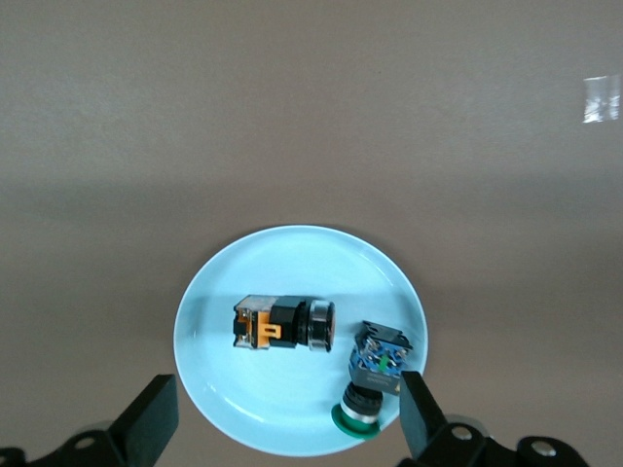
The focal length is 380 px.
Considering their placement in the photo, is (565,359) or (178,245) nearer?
(178,245)

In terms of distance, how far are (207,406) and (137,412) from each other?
0.186 m

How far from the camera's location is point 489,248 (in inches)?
10.99

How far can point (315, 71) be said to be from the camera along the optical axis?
252mm

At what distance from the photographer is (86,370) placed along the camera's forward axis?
0.978 feet

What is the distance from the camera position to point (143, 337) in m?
0.292

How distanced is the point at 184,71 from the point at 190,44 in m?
0.018

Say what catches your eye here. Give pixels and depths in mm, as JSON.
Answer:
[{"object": "switch", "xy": [282, 323], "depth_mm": 247}]

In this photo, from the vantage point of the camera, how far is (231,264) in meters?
0.274

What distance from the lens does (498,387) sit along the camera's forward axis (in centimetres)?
30.4

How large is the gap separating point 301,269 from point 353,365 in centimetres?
8.1

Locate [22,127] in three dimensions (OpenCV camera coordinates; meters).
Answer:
(-0.202, -0.076, 0.258)

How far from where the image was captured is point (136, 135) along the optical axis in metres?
0.260

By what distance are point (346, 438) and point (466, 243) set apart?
177mm

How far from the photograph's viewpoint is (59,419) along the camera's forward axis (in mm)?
307

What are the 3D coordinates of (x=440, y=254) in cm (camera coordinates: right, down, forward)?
(9.4, 1.2, 28.0)

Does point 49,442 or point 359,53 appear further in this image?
point 49,442
